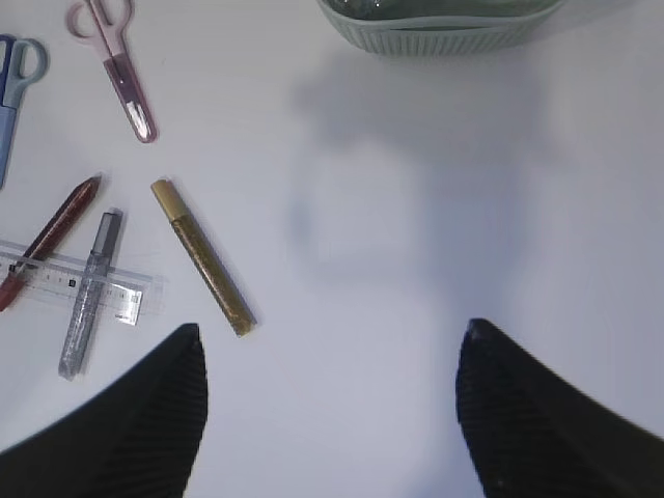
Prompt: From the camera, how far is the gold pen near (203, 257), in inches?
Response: 14.7 inches

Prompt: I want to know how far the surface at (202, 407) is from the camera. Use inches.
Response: 4.5 inches

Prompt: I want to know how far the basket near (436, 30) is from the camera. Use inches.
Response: 11.1 inches

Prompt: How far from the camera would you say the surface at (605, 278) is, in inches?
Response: 13.6 inches

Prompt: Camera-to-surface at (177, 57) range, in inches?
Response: 15.2 inches

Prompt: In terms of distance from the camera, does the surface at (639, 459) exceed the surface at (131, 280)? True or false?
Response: false

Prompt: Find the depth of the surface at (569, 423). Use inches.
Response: 3.0 inches

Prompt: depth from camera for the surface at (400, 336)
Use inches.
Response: 14.4 inches

